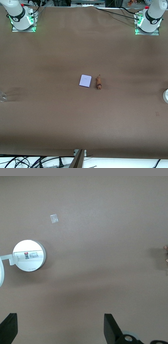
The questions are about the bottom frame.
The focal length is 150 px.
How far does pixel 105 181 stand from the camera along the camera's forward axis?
1.757 feet

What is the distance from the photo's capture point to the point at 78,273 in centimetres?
57.2

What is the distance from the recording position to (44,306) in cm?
58.4

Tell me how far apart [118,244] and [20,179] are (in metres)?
0.432

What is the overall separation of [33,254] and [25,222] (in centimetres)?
12.6

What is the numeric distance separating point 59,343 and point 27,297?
23.7 centimetres

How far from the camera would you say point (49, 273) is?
56.8 centimetres

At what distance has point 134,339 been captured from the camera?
0.106m

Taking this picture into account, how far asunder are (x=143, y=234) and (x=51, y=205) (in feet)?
1.171

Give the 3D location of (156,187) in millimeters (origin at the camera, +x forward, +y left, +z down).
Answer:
(546, -254, -255)

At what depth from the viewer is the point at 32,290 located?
0.574m

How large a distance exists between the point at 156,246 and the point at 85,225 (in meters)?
0.276

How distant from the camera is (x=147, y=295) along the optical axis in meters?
0.593

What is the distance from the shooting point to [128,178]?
1.764 feet

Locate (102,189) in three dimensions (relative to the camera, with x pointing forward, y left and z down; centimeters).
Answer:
(53.8, -6.5, -25.5)

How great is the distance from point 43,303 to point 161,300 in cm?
46.4

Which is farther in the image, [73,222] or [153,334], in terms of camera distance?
[153,334]

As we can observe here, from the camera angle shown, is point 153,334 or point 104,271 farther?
point 153,334

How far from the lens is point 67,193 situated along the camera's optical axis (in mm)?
535

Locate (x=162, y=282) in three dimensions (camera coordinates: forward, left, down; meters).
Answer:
(0.590, -0.299, 0.087)

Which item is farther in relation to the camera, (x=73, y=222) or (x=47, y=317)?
(x=47, y=317)
